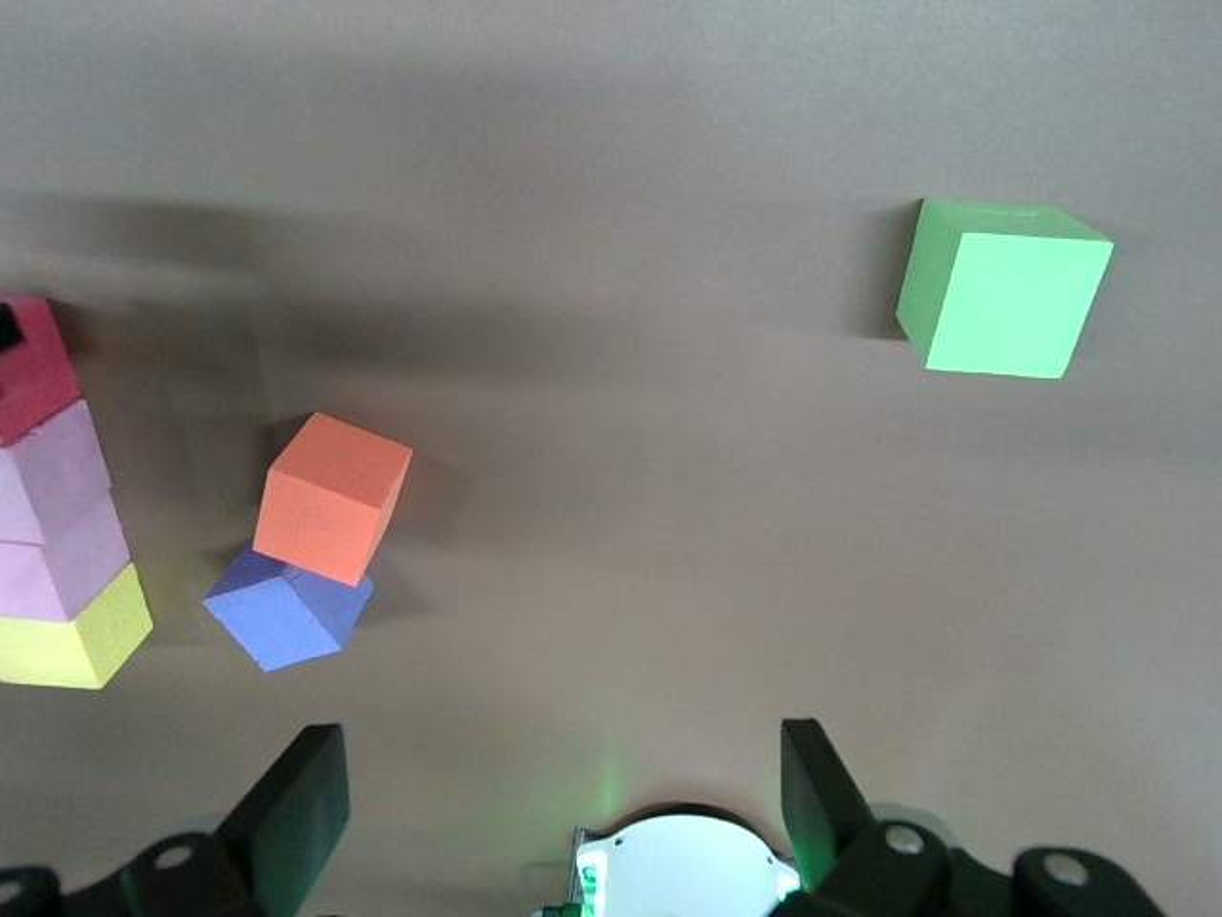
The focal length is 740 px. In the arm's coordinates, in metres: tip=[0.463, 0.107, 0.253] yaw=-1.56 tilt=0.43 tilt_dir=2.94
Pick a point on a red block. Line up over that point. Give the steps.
Red block: pixel (33, 373)
Going straight down, the gripper lands at: (634, 323)
Gap right in the image ≈ -0.320 m
Gap up in the image ≈ -0.023 m
Image right, in the arm's axes = (cos(yaw), sin(yaw)) = (cos(-1.56), sin(-1.56)) = (0.011, -1.000)
Image up, in the arm's axes = (-sin(yaw), cos(yaw)) = (1.000, 0.011)
Move = gap right × image right + gap up × image up = -0.320 × (0.011, -1.000) + (-0.023) × (1.000, 0.011) = (-0.027, 0.320) m
Target = tip + move = (0.463, 0.107) + (-0.027, 0.320) = (0.436, 0.427) m
Distance to move = √((-0.027)² + 0.320²) = 0.321 m
Lined up already (within 0.02 m)? 0.321 ≥ 0.02, so no
